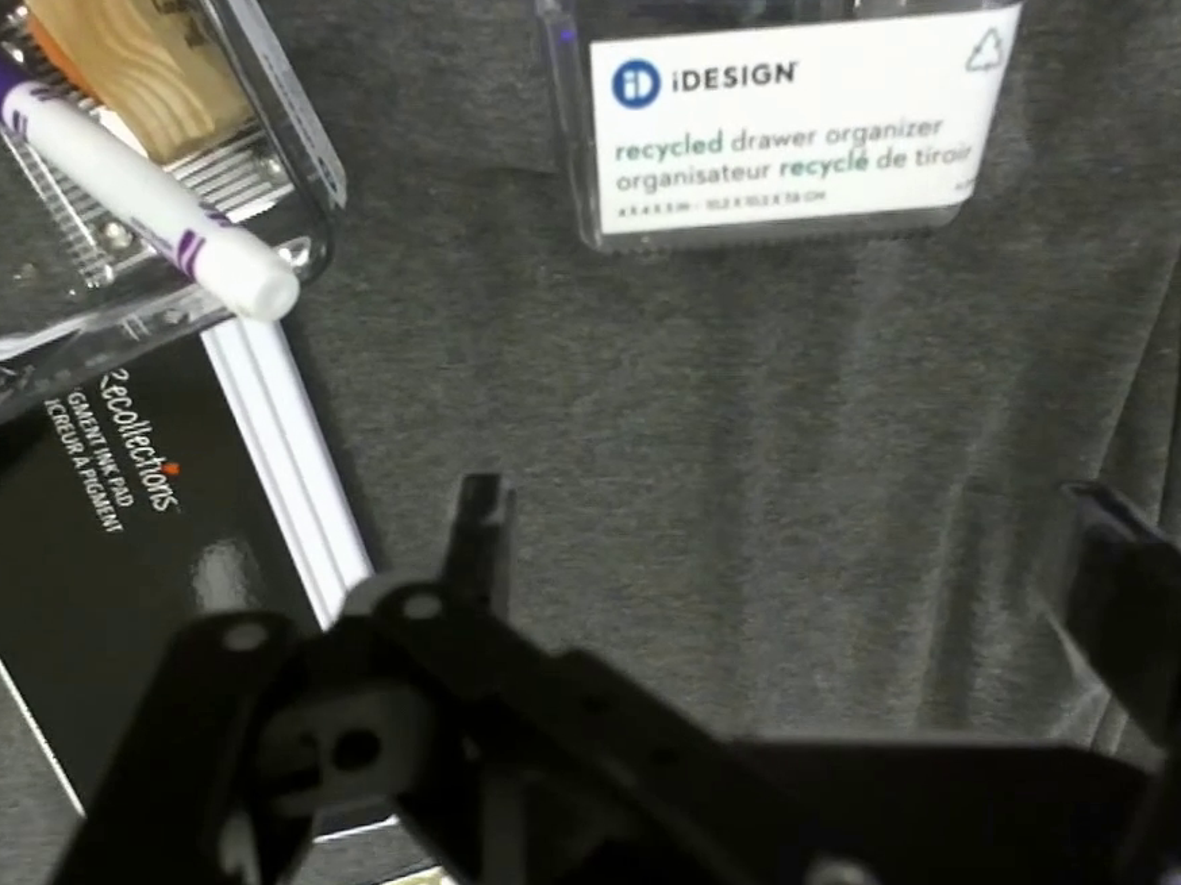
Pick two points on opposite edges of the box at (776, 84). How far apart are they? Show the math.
Real span ≈ 9.0 cm
Endpoints: (553, 84), (1001, 84)
Span in the image = 1001 − 553 = 448 px
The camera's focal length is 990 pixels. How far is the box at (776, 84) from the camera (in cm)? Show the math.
Depth = focal length × real span / span in the image = 990 × 9.0 / 448 = 19.9 cm
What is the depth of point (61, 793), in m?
0.361
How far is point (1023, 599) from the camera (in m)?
0.331
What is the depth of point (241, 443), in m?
0.307
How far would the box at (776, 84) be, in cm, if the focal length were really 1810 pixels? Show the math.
Depth = focal length × real span / span in the image = 1810 × 9.0 / 448 = 36.4 cm
